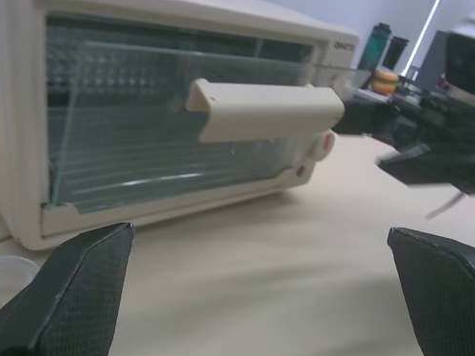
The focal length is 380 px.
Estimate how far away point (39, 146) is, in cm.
21.9
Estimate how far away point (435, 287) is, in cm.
8.0
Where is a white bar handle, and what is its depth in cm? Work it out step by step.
Location: (246, 112)
Endpoints: (262, 139), (266, 85)
Apparent span = sqrt((266 - 262)^2 + (139 - 85)^2) = 54 px
Real span: about 3.6 cm
Depth = focal length * real span / apparent span = 380 * 3.6 / 54 = 25.3 cm
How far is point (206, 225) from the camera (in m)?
0.345
